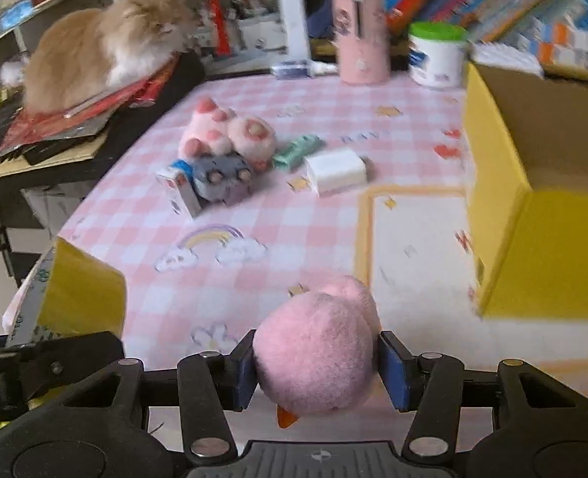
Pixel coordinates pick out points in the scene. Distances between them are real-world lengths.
**Question:** Can you estimate how far the spot at (48, 159) is from the spot at (218, 424)?
**Answer:** About 68.3 centimetres.

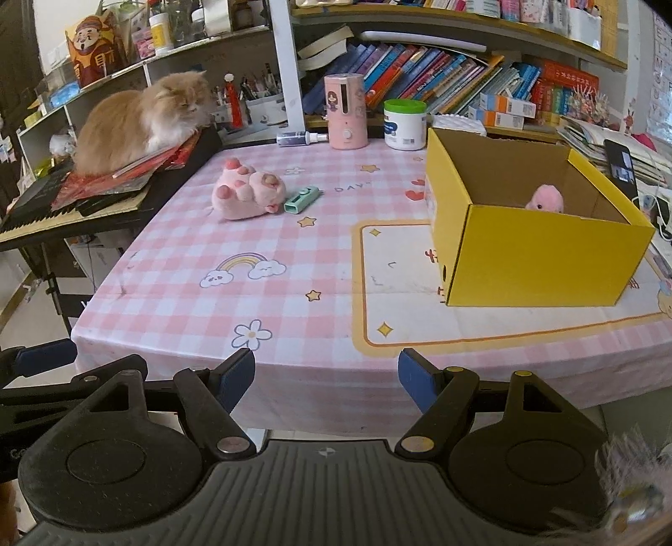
**Question:** Can you estimate how far the spot at (273, 286) is from the spot at (120, 253)?
**Answer:** About 110.0 centimetres.

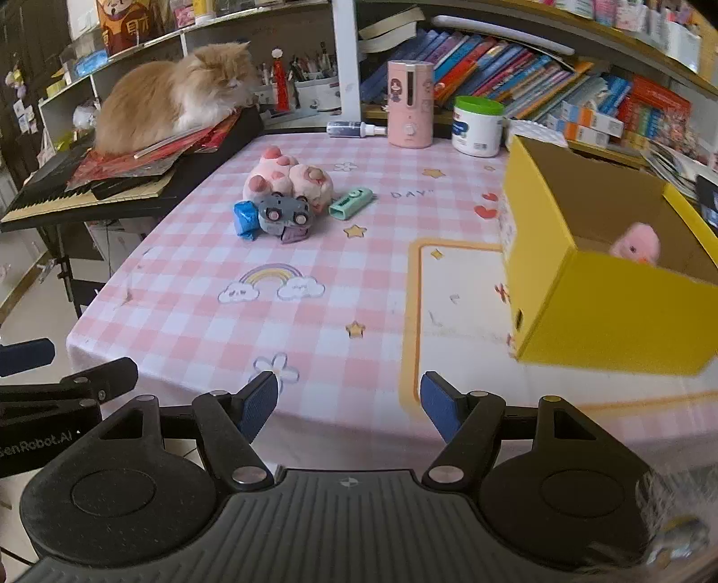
**Question:** Can you estimate how far the spot at (256, 164) is from the spot at (214, 472)?
**Answer:** About 58.6 centimetres.

